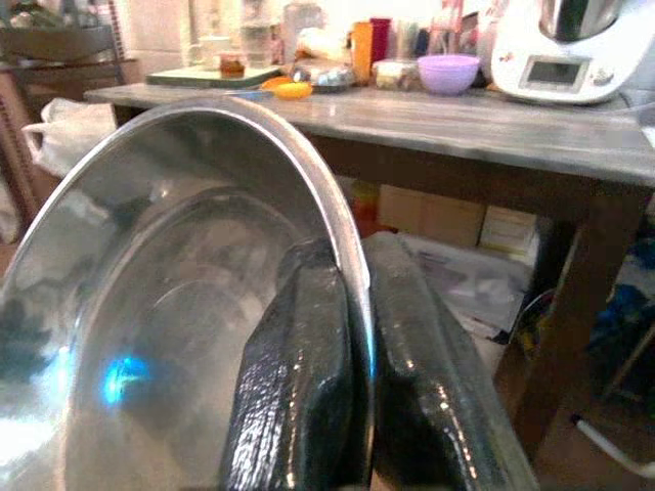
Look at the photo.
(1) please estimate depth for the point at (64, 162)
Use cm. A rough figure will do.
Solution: around 126 centimetres
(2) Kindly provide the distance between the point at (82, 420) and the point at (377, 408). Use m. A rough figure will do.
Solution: around 0.15 metres
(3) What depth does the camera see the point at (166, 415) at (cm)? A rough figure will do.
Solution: around 15 centimetres
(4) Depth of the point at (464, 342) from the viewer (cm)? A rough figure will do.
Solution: around 6 centimetres
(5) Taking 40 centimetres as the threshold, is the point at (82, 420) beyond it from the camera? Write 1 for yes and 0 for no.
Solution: 0
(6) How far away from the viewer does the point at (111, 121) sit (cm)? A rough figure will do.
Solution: around 133 centimetres
